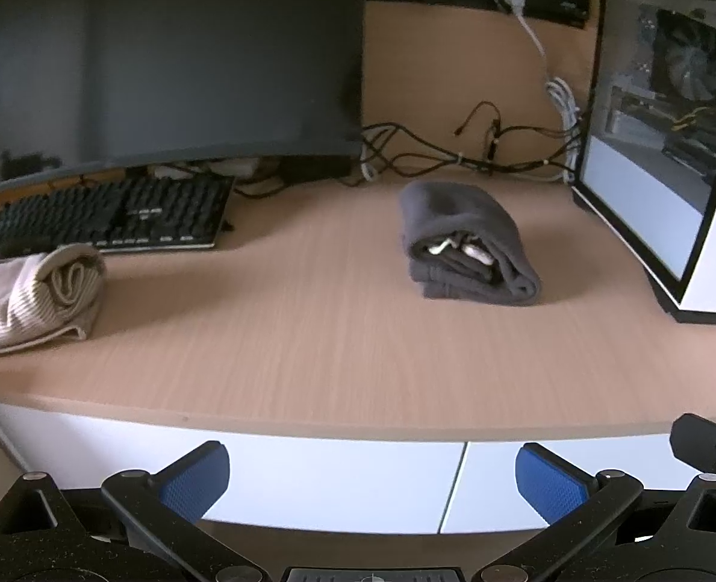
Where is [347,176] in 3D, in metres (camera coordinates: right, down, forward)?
(-0.017, -0.185, 0.718)

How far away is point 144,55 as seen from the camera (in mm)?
485

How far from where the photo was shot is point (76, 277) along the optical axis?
39.8cm

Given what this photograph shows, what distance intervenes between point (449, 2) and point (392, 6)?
0.09 m

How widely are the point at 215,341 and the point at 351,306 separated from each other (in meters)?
0.13

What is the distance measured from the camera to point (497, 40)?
630mm

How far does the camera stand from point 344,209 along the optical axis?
2.012ft

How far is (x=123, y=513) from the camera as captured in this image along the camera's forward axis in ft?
0.23

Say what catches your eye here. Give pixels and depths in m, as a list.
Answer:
- dark grey garment (466, 246): 0.417 m
- curved monitor (153, 59): 0.489 m
- black keyboard (111, 222): 0.522 m
- wooden desk (309, 349): 0.377 m

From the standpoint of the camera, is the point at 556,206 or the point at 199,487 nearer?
the point at 199,487

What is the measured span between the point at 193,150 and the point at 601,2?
64.1 cm

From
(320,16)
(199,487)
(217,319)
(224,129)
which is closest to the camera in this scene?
(199,487)

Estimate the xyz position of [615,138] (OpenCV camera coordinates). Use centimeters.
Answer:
(36.4, -22.8, 54.8)

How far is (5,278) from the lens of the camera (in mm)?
379

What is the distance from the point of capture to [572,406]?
32.2 centimetres

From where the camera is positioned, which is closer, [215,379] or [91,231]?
[215,379]

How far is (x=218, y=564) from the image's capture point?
0.06 m

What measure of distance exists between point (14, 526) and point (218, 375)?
295 mm
